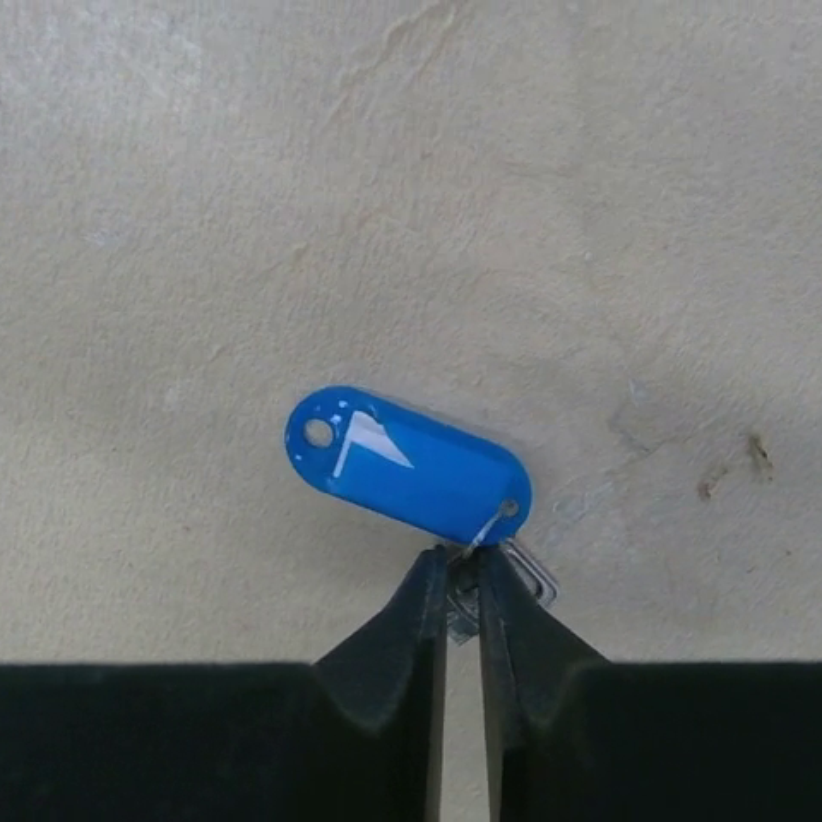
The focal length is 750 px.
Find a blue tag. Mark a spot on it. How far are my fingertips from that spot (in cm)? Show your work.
Where the fingertips would meet: at (465, 552), depth: about 14.8 cm
Blue tag: at (393, 461), depth: about 14.2 cm
Ahead = object depth - fingertip depth = 14.2 - 14.8 = -0.6 cm
Right of the fingertips: about -1.4 cm
Down from the fingertips: about -1.8 cm
Distance = sqrt(ahead^2 + right^2 + down^2) = sqrt((-0.6)^2 + (-1.4)^2 + (-1.8)^2) = 2.4 cm
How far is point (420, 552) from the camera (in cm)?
14.2
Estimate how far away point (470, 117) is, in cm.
12.7
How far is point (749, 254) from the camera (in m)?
0.14
